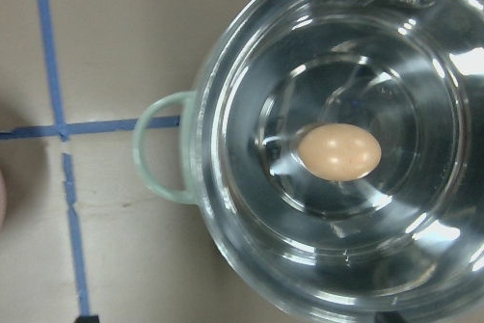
At full length, the tan egg @ (338,152) measures close to 60 millimeters.
The tan egg @ (338,152) measures 43 millimeters across.
From the viewpoint of this photo, the pot @ (380,38) is 336 millimeters away.
Judging by eye, the tan egg @ (338,152) is 324 millimeters from the camera.
